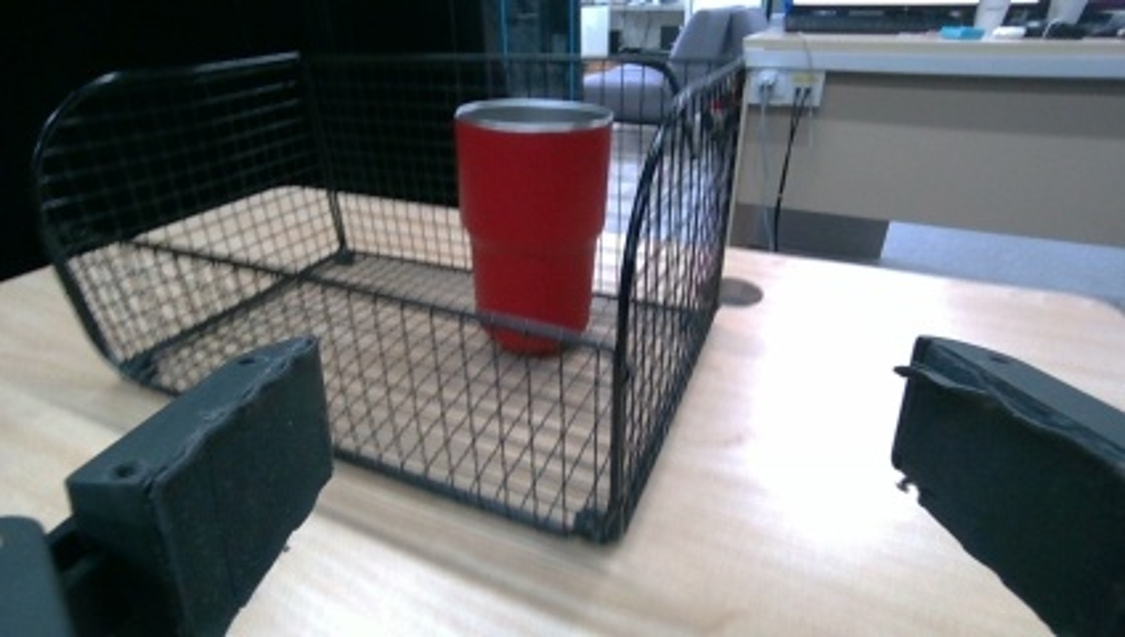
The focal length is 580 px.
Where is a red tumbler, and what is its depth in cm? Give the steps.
Pixel: (531, 221)
Opposite edges: (461, 207), (604, 218)
Apparent size = sqrt((604 - 461)**2 + (218 - 207)**2) = 143 px
Actual size ~ 7.8 cm
Depth = focal length * actual size / apparent size = 580 * 7.8 / 143 = 31.6 cm
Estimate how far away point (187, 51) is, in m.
1.18
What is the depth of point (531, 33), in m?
1.73
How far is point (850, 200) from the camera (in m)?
1.49
